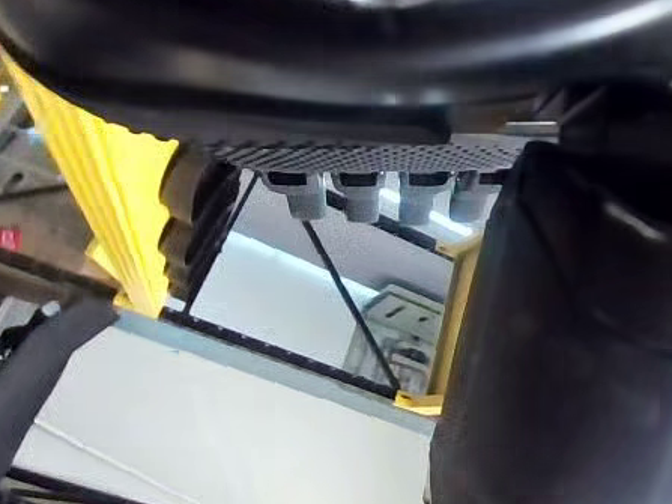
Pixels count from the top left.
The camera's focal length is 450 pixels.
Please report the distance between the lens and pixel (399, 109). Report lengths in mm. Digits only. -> 52
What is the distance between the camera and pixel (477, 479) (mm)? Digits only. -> 61
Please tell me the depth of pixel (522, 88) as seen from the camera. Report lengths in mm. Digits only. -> 48
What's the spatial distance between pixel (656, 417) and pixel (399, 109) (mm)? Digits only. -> 44
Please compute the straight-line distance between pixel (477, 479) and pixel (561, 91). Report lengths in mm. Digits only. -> 52
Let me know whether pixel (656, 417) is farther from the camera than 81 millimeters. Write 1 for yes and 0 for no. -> 0
